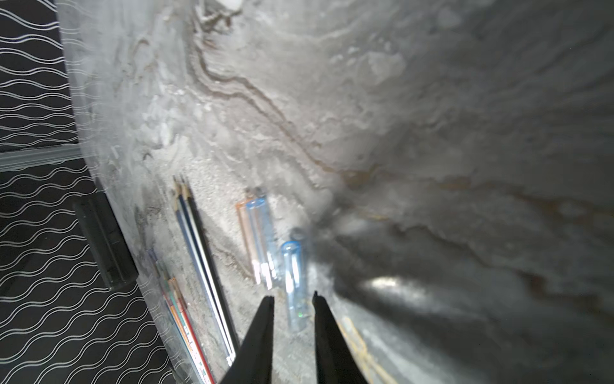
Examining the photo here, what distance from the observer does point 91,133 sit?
436mm

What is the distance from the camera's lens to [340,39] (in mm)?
67

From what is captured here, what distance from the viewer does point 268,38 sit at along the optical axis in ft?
0.277

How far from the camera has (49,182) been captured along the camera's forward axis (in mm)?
657

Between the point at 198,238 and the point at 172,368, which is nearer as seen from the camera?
the point at 198,238

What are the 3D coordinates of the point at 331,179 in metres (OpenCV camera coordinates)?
(0.013, -0.003, 0.083)

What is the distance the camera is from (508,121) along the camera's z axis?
4.8cm

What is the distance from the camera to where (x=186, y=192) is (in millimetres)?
179

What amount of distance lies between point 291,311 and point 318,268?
3.8 cm

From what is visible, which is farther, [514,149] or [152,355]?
[152,355]

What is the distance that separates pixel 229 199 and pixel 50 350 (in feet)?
2.746

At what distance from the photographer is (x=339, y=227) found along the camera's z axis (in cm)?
8.7

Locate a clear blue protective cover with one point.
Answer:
[293,278]

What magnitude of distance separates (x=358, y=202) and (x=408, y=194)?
18 mm

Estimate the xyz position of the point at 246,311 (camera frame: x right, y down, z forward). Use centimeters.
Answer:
(-4.1, 9.3, 17.4)

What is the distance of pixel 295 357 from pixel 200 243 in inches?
4.31

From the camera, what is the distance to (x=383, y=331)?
0.287ft
